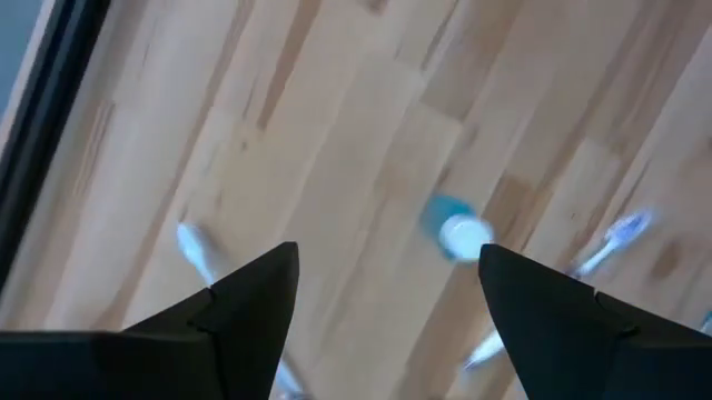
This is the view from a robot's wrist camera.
The white cap seen at 465,231 appears at a camera distance of 18.9 cm.
In the left-right direction, the white cap seen at 465,231 is displaced from the claw by 4.6 cm to the right.
